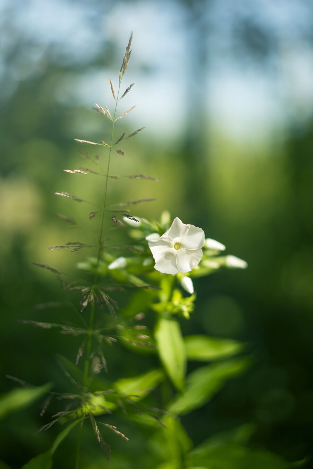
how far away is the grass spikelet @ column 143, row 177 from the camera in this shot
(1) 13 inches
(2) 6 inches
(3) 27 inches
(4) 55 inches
2
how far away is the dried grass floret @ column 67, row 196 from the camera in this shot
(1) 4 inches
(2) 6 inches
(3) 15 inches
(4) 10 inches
2
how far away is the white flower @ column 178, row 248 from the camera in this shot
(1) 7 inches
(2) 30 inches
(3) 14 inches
1
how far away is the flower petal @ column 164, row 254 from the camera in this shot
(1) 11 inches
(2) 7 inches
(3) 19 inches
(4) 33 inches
2
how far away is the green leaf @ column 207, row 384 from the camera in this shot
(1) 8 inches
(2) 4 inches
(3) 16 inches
1
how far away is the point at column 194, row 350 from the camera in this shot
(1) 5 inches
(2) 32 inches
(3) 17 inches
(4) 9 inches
4
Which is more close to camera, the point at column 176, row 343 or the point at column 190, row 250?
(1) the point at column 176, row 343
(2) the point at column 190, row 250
2
